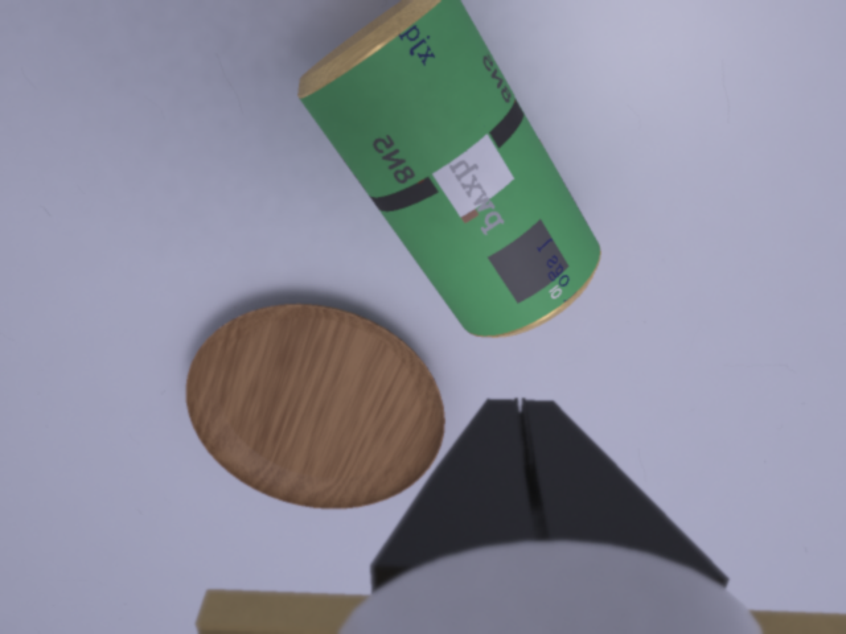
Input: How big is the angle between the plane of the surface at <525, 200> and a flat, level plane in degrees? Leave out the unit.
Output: 39
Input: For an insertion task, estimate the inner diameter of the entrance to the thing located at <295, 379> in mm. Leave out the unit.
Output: 135
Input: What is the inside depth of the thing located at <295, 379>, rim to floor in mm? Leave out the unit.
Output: 11
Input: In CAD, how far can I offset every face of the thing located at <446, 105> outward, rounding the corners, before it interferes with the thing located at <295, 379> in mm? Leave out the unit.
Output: 41
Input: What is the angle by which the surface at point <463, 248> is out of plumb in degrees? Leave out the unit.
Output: 79
